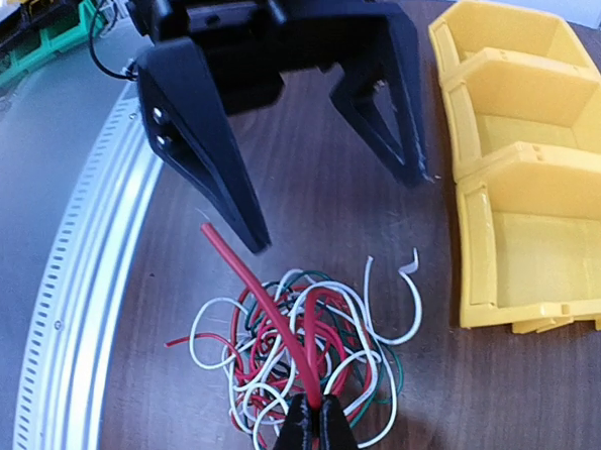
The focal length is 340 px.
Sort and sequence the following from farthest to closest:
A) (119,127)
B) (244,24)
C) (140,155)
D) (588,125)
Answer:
(119,127), (140,155), (588,125), (244,24)

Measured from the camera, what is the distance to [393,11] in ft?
0.442

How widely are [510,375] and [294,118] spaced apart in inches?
12.68

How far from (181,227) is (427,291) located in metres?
0.230

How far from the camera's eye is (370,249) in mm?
281

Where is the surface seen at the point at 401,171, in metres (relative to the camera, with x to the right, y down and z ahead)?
(0.048, -0.026, 0.156)

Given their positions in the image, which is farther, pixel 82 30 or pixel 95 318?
pixel 82 30

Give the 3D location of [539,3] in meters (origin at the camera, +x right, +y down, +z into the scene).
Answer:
(0.443, -0.416, 0.435)

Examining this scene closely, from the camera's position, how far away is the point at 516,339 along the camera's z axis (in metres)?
0.227

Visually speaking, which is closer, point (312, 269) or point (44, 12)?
point (312, 269)

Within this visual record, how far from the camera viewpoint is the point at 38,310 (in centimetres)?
30.0

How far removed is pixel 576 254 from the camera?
24.3 cm

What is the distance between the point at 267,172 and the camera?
1.085 feet

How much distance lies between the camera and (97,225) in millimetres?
335

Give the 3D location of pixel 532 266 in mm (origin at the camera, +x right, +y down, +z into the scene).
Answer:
(200, 36, 247)

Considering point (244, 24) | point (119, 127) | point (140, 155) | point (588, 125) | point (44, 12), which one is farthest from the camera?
point (44, 12)

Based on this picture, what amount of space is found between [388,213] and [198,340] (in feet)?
0.642

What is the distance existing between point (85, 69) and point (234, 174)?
1.997ft

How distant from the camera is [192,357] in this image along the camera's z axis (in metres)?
0.261

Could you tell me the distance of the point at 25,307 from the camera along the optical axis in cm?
30.4

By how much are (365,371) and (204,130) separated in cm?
20.1

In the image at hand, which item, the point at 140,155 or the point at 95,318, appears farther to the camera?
the point at 140,155

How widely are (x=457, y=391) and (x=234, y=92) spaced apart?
250 mm
